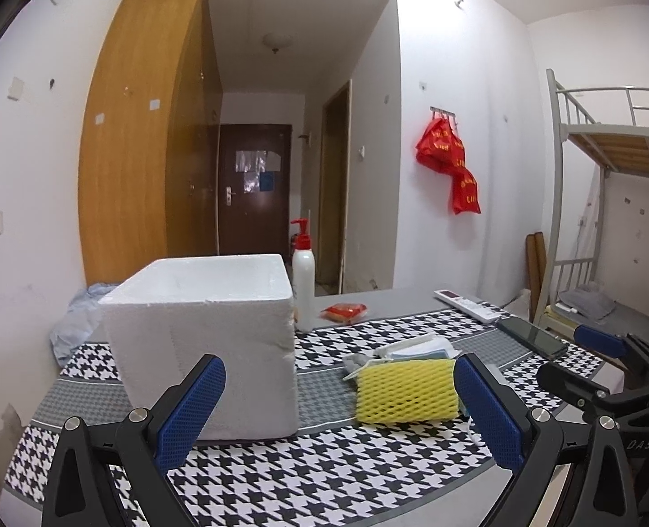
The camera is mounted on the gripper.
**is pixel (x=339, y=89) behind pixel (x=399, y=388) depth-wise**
yes

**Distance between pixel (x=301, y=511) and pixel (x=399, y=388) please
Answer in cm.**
~16.5 cm

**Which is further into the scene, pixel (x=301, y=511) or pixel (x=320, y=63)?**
pixel (x=320, y=63)

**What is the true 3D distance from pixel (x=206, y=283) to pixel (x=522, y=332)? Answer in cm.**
~56.0 cm

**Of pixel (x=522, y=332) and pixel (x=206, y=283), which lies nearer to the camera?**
pixel (x=206, y=283)

